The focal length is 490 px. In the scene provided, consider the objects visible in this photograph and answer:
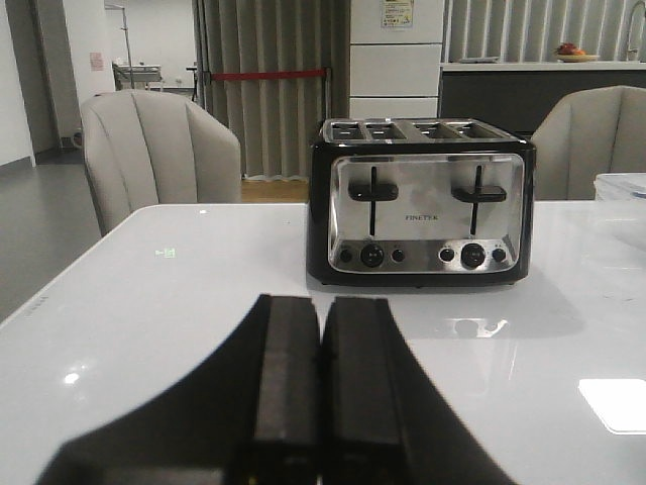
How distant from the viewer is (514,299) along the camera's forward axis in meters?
0.568

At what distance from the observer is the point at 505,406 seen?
394 mm

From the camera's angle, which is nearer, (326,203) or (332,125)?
(326,203)

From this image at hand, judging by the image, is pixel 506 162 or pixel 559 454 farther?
pixel 506 162

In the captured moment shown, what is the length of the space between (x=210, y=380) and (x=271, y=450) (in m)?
0.017

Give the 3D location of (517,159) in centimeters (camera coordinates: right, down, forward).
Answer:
(21.0, -6.6, 54.0)

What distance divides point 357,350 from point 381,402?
15 mm

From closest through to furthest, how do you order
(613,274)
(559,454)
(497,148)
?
1. (559,454)
2. (497,148)
3. (613,274)

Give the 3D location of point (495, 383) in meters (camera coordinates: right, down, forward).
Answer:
(0.145, 0.138, 0.422)

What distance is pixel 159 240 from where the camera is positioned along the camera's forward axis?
75.0cm

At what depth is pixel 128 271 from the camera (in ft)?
2.122

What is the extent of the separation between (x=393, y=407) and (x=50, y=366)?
463mm

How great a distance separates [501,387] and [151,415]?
0.403 m

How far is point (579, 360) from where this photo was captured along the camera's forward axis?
0.454 m

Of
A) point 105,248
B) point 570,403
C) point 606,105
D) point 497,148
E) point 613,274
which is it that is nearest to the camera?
point 570,403

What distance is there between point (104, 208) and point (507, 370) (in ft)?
4.160

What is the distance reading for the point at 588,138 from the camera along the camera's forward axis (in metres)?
1.634

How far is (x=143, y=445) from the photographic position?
2.43 inches

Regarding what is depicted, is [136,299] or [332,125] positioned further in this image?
[332,125]

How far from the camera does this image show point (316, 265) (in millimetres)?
581

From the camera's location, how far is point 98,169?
139.5 cm

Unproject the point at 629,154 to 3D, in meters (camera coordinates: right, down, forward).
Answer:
(0.972, -0.209, 1.588)

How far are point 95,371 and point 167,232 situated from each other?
0.363m
